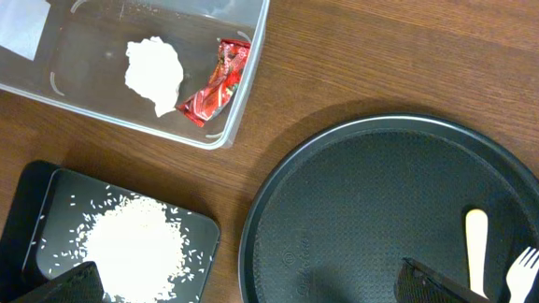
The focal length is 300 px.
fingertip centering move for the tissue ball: 0.125 m to the left and 0.013 m up
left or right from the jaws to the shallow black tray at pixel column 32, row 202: left
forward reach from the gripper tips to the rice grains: 0.243 m
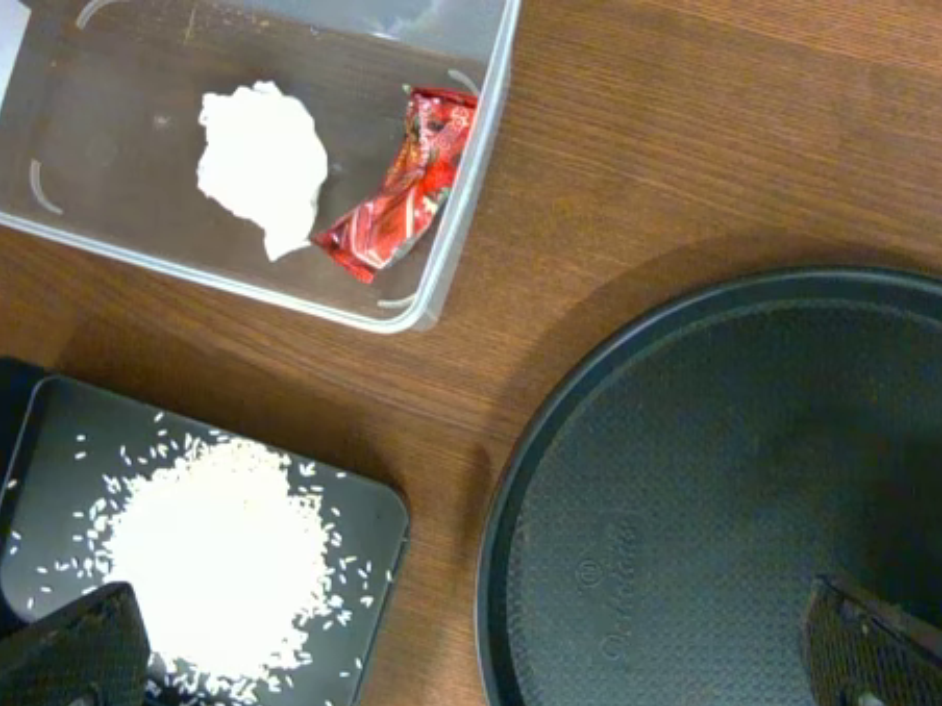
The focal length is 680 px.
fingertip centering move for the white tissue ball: 0.125 m to the left and 0.013 m up
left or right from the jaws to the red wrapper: left
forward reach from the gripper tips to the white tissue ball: 0.331 m
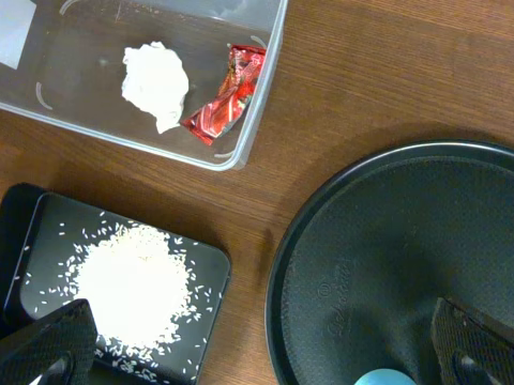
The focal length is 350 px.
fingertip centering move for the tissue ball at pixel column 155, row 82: 0.125 m to the left and 0.013 m up
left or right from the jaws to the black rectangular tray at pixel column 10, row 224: left
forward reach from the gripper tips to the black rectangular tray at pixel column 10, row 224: 0.272 m
